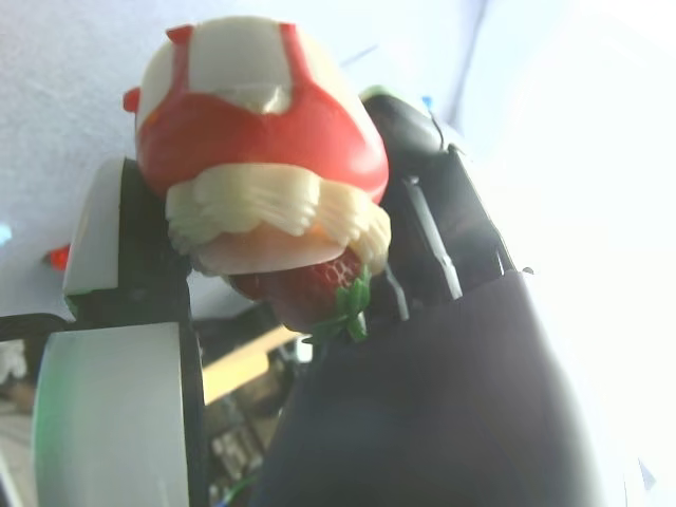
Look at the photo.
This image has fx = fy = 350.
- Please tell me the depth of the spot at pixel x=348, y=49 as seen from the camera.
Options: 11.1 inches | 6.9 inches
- 11.1 inches
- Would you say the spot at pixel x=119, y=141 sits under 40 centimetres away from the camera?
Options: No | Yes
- Yes
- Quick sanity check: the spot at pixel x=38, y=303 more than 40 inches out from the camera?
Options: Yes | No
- No
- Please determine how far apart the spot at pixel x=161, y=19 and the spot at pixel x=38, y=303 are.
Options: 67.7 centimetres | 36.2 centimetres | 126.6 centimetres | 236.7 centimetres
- 36.2 centimetres
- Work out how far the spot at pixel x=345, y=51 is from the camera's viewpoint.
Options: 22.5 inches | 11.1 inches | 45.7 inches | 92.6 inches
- 11.1 inches
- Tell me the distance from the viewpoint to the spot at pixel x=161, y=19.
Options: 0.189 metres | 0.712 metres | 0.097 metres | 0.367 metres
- 0.189 metres
